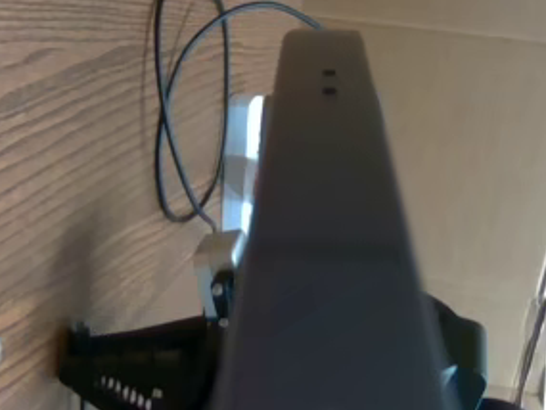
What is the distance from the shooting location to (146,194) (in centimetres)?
45.6

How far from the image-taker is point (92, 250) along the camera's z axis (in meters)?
0.380

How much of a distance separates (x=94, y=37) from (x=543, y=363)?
0.923 meters

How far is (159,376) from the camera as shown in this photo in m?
0.334

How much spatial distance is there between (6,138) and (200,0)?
27.0 cm

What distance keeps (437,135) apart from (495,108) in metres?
0.090

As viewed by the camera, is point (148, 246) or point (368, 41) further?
point (368, 41)

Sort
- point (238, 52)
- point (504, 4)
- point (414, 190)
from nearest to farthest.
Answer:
point (238, 52) < point (504, 4) < point (414, 190)

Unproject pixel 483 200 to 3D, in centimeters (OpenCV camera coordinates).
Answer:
(32.5, -0.6, 96.2)

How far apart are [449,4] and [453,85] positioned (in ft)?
0.367

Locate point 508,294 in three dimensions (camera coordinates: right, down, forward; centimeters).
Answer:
(37.9, 14.4, 99.0)

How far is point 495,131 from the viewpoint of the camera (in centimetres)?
93.4

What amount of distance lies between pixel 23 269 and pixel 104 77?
123 millimetres

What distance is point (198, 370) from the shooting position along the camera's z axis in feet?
1.084

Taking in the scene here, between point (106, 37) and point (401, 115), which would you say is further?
point (401, 115)

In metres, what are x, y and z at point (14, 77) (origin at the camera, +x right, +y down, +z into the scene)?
(-0.116, -0.057, 0.283)

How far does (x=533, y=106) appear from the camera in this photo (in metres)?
0.915

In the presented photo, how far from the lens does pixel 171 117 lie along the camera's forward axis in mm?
485

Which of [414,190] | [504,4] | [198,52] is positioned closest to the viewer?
[198,52]

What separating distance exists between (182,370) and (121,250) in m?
0.121

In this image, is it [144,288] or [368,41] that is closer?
[144,288]

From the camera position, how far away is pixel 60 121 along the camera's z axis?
0.326 m

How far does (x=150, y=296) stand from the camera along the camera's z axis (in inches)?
19.17
